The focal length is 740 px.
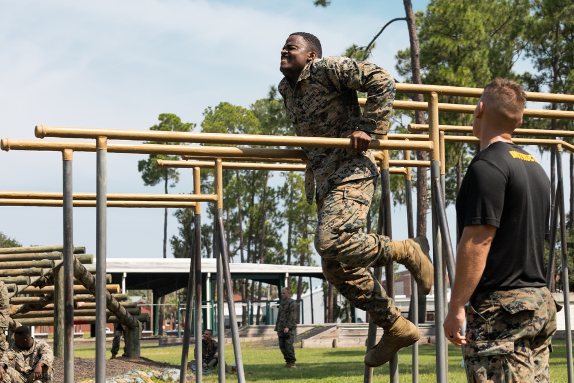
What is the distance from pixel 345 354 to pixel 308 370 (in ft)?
16.8

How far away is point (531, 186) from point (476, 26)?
790 inches

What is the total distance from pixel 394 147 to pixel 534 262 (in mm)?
1304

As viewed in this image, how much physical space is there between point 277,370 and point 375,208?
24.4m

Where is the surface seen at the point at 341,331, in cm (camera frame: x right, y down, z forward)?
(178, 454, 2414)

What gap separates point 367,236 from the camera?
400 cm

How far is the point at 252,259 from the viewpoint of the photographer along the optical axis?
4900 centimetres

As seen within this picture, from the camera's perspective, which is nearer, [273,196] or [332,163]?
[332,163]

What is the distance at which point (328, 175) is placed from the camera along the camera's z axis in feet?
13.5

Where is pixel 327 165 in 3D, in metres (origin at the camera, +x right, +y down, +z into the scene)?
(0.22, -0.14, 4.14)

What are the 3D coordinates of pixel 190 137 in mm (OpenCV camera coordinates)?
(-474, -265, 3652)

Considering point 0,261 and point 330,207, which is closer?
point 330,207

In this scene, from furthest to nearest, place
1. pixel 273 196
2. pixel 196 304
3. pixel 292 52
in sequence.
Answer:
pixel 273 196 > pixel 196 304 > pixel 292 52

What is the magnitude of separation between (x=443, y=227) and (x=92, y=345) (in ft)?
87.8

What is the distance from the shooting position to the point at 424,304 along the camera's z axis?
18.4m

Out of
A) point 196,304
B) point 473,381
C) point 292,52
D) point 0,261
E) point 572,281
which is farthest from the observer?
point 572,281

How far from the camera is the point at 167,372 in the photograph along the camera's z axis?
1150 cm

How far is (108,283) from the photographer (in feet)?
46.7

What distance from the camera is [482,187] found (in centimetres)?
279

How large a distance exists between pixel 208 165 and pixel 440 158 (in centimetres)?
188

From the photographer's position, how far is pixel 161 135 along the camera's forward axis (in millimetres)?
3555

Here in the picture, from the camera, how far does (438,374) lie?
12.7 feet
